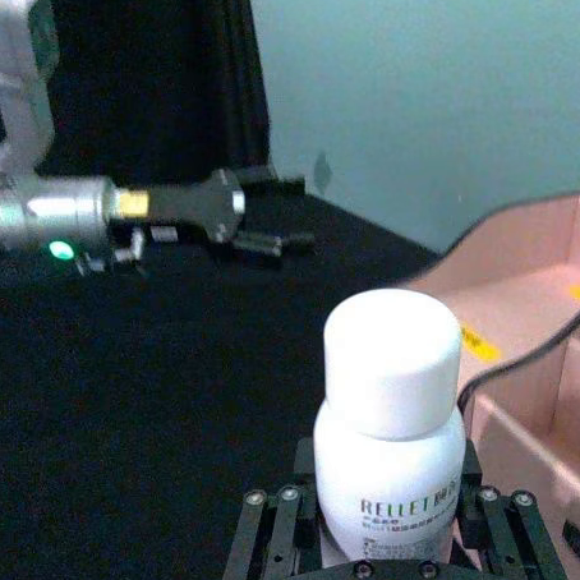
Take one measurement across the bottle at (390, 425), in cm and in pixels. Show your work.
True span ≈ 3.8 cm
Edge pixels: (314, 429), (462, 423)
Apparent span = √((462 - 314)² + (429 - 423)²) = 148 px
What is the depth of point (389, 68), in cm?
63.1
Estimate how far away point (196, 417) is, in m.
0.373
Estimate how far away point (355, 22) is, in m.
0.660
